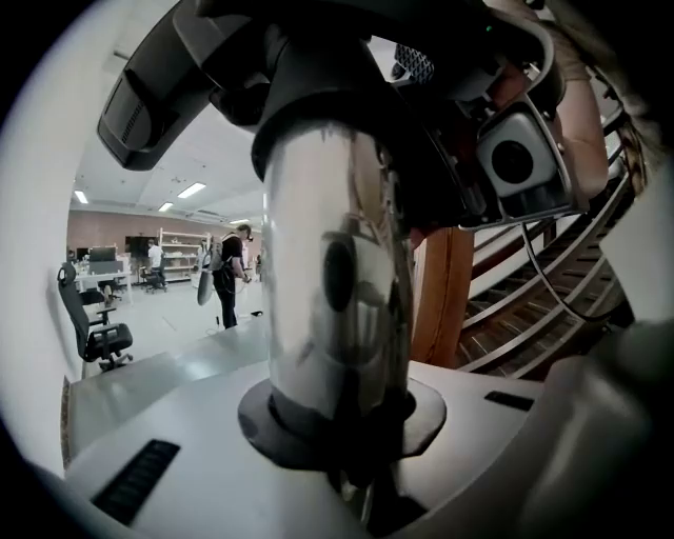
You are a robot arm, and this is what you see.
How far is the spot at pixel (x=451, y=345) from me, looking through this camera?
A. 0.44 m
B. 1.89 m
C. 0.72 m
D. 1.16 m
-> A
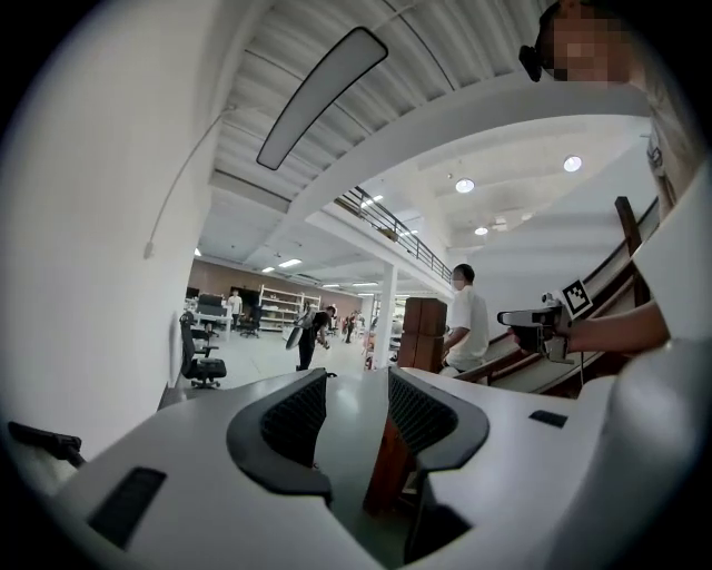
How far is the spot at pixel (x=314, y=207) from me, looking through this camera?
A. 3.08 m
B. 1.92 m
C. 4.96 m
-> B
